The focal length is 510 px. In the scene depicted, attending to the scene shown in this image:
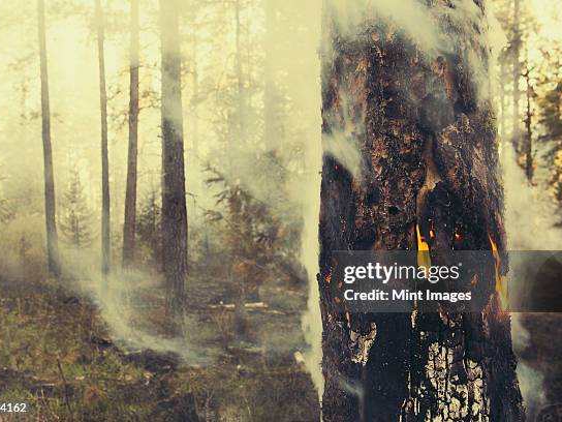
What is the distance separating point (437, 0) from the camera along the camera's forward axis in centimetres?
203

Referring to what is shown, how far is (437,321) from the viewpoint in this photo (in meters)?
2.07

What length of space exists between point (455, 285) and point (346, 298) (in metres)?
0.45

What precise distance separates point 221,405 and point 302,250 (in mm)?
1772

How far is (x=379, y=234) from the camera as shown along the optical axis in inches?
80.9

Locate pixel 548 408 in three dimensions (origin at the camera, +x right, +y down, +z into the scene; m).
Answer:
(2.26, 1.67, 4.33)

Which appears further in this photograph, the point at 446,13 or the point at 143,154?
the point at 143,154

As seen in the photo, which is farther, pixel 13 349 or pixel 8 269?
pixel 8 269

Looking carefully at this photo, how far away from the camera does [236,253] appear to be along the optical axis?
5865mm

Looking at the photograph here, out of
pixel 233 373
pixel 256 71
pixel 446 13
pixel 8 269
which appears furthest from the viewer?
pixel 256 71

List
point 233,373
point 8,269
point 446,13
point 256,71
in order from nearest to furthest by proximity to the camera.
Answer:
1. point 446,13
2. point 233,373
3. point 8,269
4. point 256,71

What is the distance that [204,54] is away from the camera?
25.4 ft

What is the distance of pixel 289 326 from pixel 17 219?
4453mm

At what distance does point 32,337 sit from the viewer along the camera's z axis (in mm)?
5312

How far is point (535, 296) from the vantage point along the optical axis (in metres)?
4.83

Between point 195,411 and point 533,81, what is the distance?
211 inches

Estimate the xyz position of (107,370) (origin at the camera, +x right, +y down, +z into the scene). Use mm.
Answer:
(-1728, 1594, 5045)

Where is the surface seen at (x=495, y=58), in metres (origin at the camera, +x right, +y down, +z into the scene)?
(0.99, -0.71, 2.37)

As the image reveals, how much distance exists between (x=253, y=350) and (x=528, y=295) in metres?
2.78

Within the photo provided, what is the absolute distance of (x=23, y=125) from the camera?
8.28m

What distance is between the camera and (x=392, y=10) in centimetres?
205

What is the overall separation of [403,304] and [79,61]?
7.18 m

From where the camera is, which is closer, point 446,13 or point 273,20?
point 446,13
